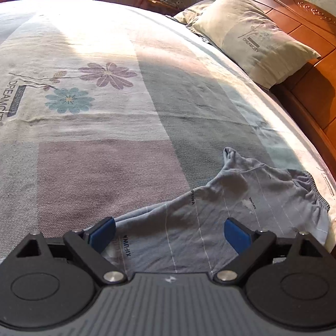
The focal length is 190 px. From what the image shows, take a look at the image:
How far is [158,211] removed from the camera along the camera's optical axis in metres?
0.18

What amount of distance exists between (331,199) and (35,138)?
72.1cm

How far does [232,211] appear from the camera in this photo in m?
0.23

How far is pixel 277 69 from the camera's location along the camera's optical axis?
664 mm

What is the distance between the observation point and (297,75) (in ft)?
2.31

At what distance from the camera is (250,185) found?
27.8cm

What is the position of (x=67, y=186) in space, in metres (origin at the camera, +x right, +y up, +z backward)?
(-0.098, -0.017, -0.170)

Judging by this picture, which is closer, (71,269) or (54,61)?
(71,269)

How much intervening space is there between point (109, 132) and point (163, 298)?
21.4 cm

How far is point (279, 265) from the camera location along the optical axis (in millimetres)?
59

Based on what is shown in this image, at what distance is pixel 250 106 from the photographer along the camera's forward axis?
516 mm

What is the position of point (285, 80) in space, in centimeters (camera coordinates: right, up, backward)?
(58.2, 44.2, -76.1)

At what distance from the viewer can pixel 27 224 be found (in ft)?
0.43

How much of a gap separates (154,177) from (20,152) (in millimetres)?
158

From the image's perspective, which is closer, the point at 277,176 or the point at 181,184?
the point at 181,184

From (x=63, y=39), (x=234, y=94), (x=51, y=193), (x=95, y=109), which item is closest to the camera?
(x=51, y=193)

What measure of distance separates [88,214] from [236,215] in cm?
17.2
